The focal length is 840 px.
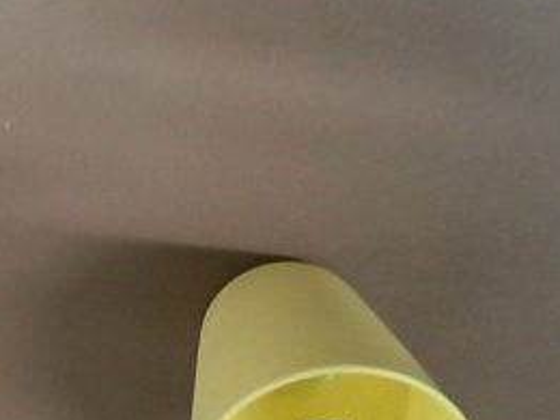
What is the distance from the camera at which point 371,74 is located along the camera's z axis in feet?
0.87

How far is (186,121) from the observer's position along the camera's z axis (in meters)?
0.26

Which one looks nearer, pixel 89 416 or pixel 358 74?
pixel 358 74

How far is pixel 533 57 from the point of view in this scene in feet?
0.89

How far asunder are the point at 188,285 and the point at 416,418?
0.272 feet

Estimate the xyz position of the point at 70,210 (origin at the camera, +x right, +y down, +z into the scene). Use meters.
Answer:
(-0.069, 0.000, 0.267)

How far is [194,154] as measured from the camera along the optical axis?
0.27 metres

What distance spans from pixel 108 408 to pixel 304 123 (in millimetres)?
123

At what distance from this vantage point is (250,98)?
263mm

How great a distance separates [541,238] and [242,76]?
0.12 meters

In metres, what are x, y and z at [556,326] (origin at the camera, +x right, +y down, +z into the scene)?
(0.094, 0.040, 0.310)

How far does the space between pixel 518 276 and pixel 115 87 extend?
5.94 inches

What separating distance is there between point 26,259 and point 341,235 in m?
0.10

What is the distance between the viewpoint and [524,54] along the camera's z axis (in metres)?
0.27

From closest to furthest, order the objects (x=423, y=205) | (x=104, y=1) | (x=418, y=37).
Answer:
(x=104, y=1) → (x=418, y=37) → (x=423, y=205)

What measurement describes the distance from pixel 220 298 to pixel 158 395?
0.05 meters

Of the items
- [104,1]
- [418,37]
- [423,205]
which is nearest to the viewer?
[104,1]

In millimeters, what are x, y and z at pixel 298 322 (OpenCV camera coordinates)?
(4, 30, 234)

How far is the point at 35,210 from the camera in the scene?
265mm

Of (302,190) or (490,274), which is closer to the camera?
(302,190)

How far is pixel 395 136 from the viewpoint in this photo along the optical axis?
27.5 cm

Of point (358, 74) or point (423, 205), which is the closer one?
point (358, 74)

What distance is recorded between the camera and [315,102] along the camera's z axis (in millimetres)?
267
